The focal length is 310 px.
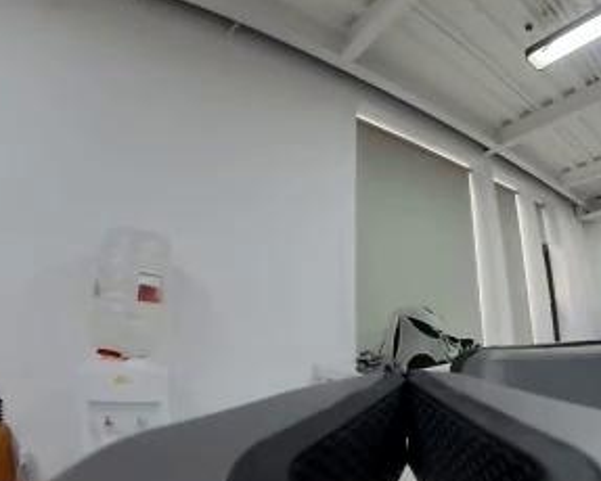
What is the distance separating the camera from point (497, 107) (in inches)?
95.64

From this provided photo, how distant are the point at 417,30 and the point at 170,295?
87.91 inches

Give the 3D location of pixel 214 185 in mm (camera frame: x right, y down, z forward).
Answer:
(-449, -279, 1676)

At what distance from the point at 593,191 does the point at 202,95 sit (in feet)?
18.04

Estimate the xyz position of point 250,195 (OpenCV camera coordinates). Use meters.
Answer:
(-0.274, -0.239, 1.747)

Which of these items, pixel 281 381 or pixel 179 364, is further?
pixel 281 381

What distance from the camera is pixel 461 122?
2.45 meters

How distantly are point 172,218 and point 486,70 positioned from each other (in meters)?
2.48

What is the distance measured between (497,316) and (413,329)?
4.751 feet

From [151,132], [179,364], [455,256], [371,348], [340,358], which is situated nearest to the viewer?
[179,364]

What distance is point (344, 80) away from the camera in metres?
2.24

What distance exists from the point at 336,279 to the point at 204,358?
0.82 meters

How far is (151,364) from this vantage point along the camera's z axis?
3.820 ft

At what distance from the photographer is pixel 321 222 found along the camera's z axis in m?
1.90

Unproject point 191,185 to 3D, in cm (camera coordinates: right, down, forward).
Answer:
(-55.3, -26.9, 162.7)

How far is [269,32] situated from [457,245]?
7.458 ft

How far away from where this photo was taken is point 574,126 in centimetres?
240.1

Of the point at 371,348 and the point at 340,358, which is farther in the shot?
the point at 371,348

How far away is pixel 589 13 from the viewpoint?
1.02 meters

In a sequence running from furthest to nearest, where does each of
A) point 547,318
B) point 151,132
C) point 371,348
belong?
point 547,318 > point 371,348 > point 151,132

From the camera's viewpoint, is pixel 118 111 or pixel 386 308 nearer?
pixel 118 111

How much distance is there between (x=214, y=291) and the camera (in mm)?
1567

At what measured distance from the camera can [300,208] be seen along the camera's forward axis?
186.1 centimetres
